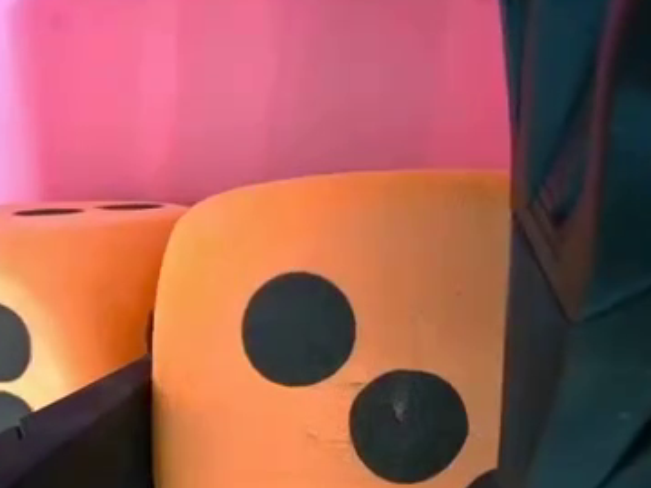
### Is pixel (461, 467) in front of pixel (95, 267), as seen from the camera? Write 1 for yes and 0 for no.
1

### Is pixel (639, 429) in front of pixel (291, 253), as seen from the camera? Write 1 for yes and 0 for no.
1

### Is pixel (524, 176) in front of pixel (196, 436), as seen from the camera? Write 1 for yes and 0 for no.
1

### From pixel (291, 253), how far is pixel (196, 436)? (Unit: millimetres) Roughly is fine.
About 31 millimetres

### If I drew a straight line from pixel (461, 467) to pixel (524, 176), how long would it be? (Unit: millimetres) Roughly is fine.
About 46 millimetres

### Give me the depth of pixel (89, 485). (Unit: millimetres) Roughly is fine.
About 74 millimetres

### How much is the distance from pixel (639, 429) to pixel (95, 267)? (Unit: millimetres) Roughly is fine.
About 89 millimetres

